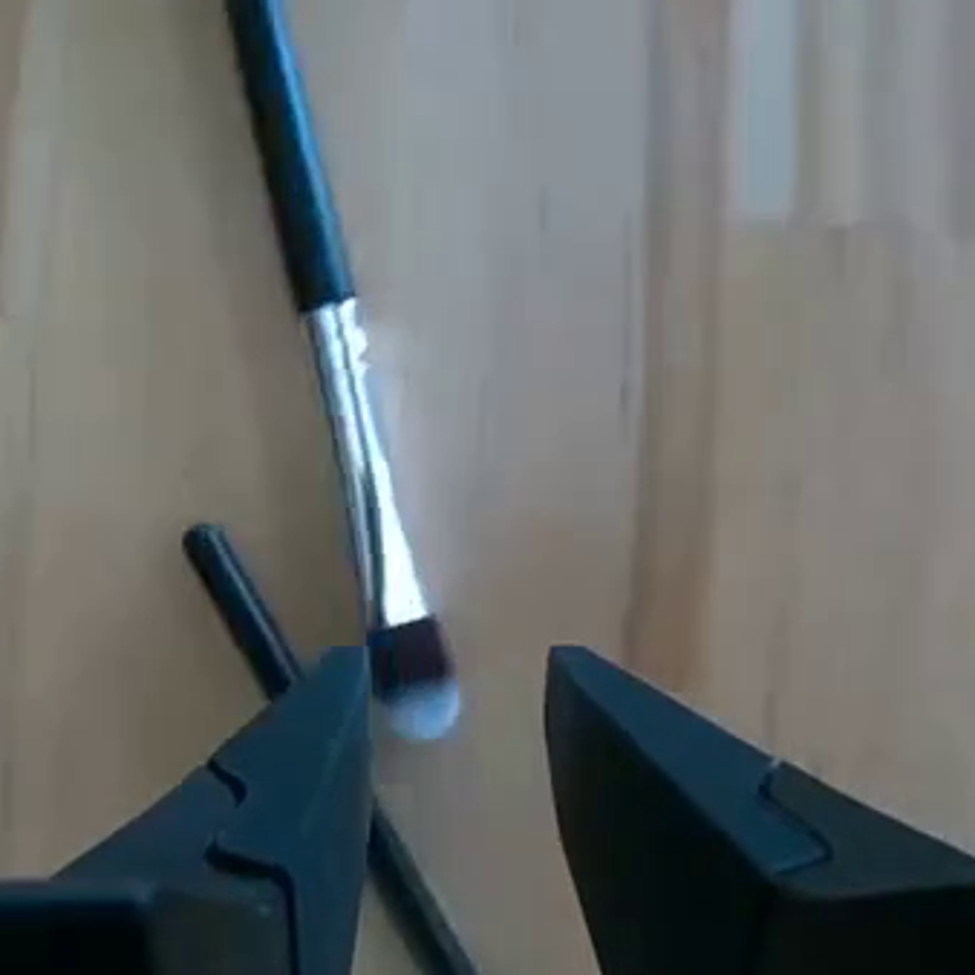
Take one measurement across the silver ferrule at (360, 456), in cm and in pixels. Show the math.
Physical span: about 4.1 cm
Endpoints: (326, 306), (398, 621)
Span in the image = sqrt((398 - 326)^2 + (621 - 306)^2) = 323 px
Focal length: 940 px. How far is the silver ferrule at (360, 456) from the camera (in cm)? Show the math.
Depth = focal length * physical span / span in the image = 940 * 4.1 / 323 = 11.9 cm
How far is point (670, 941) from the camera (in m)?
0.072
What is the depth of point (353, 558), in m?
0.118
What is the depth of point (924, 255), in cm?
12.2
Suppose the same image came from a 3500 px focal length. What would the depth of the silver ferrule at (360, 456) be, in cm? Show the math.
Depth = focal length * physical span / span in the image = 3500 * 4.1 / 323 = 44.4 cm
